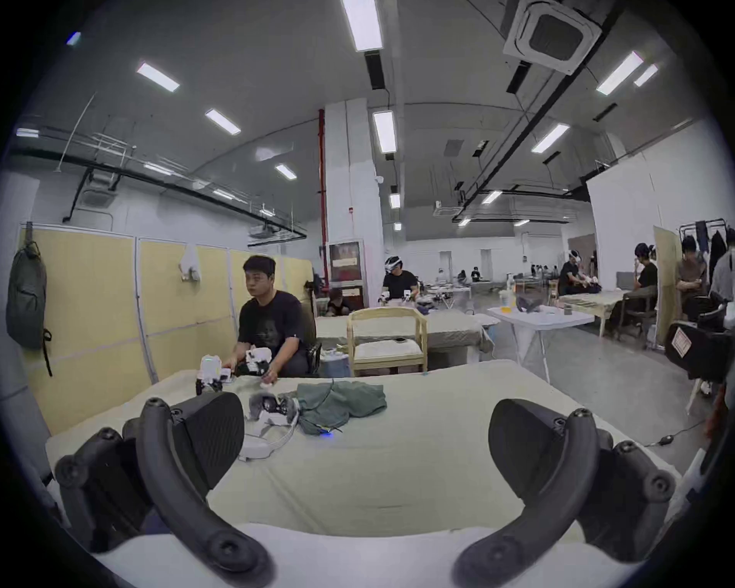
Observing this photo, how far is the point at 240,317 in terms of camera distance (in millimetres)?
1365

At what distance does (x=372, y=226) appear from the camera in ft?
13.523

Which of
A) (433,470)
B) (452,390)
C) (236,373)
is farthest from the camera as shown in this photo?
(236,373)

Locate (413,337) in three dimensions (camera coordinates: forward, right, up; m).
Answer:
(1.778, 0.387, -0.365)

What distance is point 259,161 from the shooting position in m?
5.026

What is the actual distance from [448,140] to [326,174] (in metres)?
4.440

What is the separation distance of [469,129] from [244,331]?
670.7 cm

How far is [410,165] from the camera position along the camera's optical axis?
7109 mm

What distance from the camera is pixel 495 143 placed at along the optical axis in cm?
521.4

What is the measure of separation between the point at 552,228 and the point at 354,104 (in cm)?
979.2

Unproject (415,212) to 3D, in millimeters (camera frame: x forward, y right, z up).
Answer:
(8648, 2009, 3399)

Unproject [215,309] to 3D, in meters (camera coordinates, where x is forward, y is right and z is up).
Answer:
(1.654, -1.357, -0.143)

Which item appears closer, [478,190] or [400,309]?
[400,309]

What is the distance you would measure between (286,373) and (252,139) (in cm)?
660.2

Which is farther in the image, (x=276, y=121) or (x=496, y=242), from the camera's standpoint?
(x=496, y=242)

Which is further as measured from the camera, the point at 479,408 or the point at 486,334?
the point at 486,334

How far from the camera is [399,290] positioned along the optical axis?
3.217 metres

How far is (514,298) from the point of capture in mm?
1135

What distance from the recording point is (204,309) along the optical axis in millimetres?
1520

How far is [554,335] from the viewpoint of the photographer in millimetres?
2489

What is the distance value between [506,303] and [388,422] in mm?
972

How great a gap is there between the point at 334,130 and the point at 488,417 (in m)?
5.423

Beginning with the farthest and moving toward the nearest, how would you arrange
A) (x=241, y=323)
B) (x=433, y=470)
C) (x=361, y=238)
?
(x=361, y=238), (x=241, y=323), (x=433, y=470)
